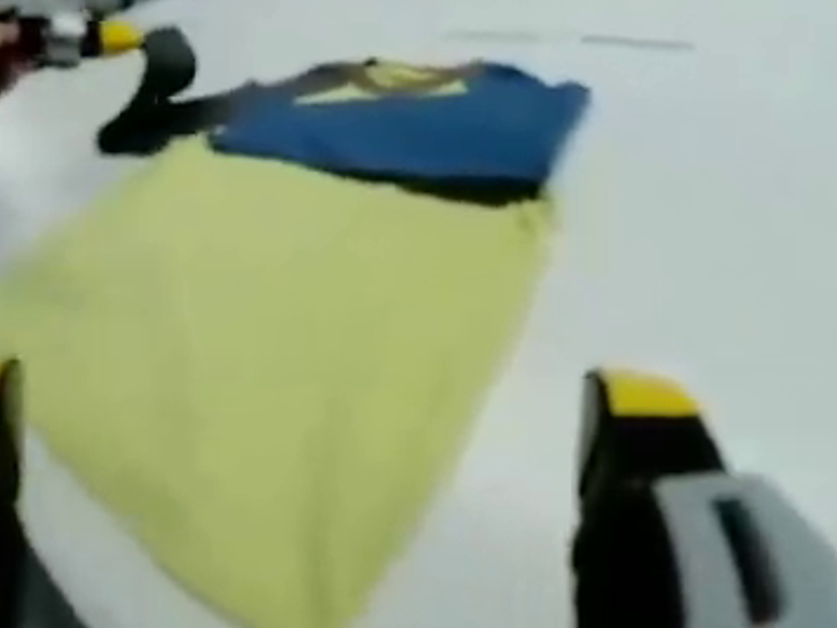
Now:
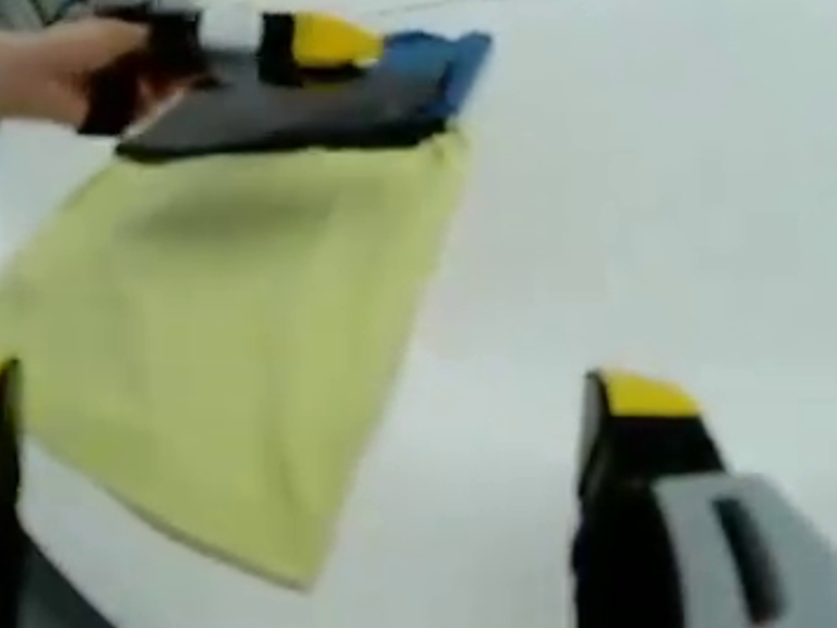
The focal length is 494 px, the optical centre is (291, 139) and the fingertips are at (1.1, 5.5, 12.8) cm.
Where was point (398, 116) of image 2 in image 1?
[488, 166]
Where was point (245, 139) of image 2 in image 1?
[319, 157]
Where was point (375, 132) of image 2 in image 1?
[461, 181]
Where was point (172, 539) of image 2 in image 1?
[191, 594]
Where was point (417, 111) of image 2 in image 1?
[508, 165]
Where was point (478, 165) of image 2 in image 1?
[564, 235]
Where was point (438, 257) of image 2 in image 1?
[519, 335]
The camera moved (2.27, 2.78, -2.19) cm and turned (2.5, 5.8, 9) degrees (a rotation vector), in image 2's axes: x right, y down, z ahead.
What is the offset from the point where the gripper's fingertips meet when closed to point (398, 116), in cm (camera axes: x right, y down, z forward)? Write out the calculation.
Same point in image 1: (488, 166)
Lens distortion: small
With the camera's turn undone = (488, 166) rotated by (-2.5, -5.8, -9) degrees = (436, 160)
Shift in y = 160 - 116 = 44 px
Pixels from centre = 160 - 139 = 21 px
Depth = (focal length * move down - pixels from centre * move ahead) / shift = (494 * 2.78 - 21 * (-2.19)) / 44 = (1373.32 - (-45.99)) / 44 = 1419.31 / 44 = 32.3 cm
Right of the camera = (x - centre x) * depth / focal length = (398 - 291) * 32.3 / 494 = 7.0 cm
Down from the camera = (y - centre y) * depth / focal length = (116 - 139) * 32.3 / 494 = -1.5 cm
From the fingertips = (right, down, depth) - fingertips = (7.0, -1.5, 32.3) - (1.1, 5.5, 12.8) = (5.9, -7.0, 19.5) cm
Is that point where the fingertips would close? no
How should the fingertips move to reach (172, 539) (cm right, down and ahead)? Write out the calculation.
Same point in image 1: (191, 594)
Lens distortion: too large to triangulate
Depth by eye ~ 13.4 cm
Right of the camera ~ -4.4 cm
Down from the camera ~ 14.8 cm
From the fingertips = (right, down, depth) - fingertips = (-4.4, 14.8, 13.4) - (1.1, 5.5, 12.8) = (-5.5, 9.3, 0.6) cm
Is that point where the fingertips would close? no
